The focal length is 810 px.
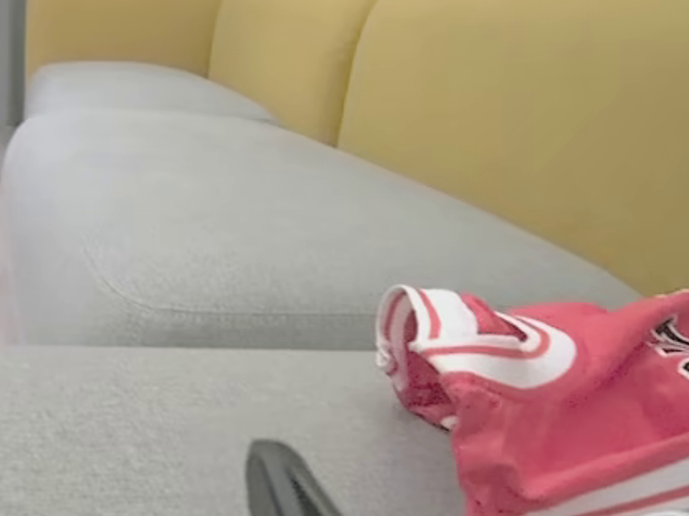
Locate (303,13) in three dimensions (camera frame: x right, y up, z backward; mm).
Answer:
(-108, 563, -2055)

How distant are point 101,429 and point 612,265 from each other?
30.94 inches

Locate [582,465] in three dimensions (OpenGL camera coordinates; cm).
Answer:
(7.8, -7.1, -29.7)

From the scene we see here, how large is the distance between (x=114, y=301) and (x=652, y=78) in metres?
0.649

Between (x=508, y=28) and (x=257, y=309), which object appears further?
(x=508, y=28)

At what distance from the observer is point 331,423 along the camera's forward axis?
38.8 cm

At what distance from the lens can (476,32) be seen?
137.6 centimetres

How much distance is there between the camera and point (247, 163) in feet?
3.717

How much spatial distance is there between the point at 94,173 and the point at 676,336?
769 mm

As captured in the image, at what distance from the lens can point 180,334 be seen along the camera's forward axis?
0.644 metres

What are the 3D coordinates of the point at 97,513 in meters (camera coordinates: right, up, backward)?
(-0.085, -0.091, -0.273)

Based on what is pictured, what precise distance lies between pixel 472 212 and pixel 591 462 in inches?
31.06

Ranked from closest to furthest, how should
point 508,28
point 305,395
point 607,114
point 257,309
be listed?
point 305,395 < point 257,309 < point 607,114 < point 508,28

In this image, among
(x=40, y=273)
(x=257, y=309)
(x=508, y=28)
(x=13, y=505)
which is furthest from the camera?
(x=508, y=28)

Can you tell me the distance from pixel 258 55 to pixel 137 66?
1.637 feet

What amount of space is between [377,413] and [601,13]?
2.756 ft

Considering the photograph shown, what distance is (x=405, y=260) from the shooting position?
2.603ft

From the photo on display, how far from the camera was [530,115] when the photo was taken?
1.212m

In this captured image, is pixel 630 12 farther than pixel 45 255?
Yes

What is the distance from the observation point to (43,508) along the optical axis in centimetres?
26.7

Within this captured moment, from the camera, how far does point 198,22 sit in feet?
9.335

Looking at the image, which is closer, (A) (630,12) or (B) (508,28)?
(A) (630,12)

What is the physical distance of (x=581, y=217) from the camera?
3.558ft
